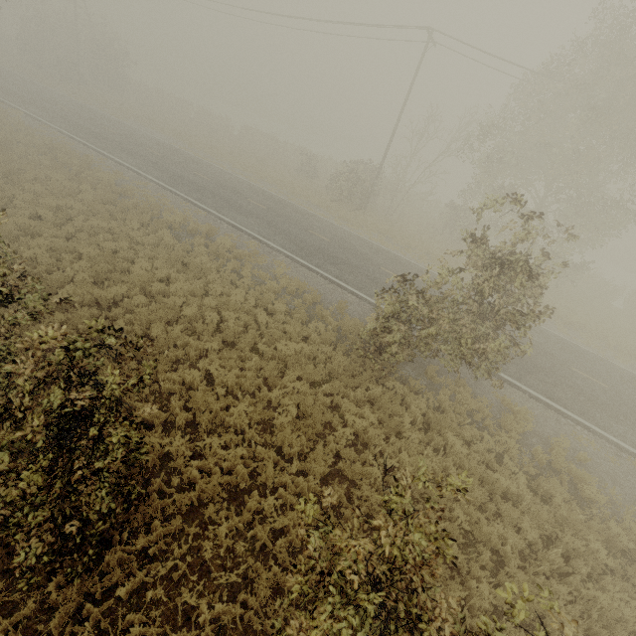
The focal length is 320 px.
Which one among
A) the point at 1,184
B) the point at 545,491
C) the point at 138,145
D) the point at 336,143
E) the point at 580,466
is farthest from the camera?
the point at 336,143

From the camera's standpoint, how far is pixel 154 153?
75.9 ft

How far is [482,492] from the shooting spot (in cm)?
818

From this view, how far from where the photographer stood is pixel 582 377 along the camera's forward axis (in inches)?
551

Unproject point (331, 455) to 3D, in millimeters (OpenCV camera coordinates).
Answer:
(321, 3290, 7602)

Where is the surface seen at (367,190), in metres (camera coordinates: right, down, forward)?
(3.97, -10.31, 25.67)

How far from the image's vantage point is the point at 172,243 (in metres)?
14.0

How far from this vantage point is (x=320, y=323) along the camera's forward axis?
37.5 feet

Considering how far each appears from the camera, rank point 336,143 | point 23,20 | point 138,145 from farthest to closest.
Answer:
1. point 336,143
2. point 23,20
3. point 138,145

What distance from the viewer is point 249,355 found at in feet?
32.2

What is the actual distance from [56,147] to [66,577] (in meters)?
22.2

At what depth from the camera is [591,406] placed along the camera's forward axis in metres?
12.4

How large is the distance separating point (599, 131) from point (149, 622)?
23.6 m

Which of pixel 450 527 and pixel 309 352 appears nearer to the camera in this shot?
pixel 450 527

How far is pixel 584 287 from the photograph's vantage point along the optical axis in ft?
88.1

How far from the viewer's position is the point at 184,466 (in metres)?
6.77

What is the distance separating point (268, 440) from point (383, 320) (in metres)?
4.66

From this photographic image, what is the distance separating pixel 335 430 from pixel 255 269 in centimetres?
799

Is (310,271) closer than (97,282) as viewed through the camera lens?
No

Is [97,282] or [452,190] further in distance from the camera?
[452,190]

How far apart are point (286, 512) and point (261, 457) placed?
123cm
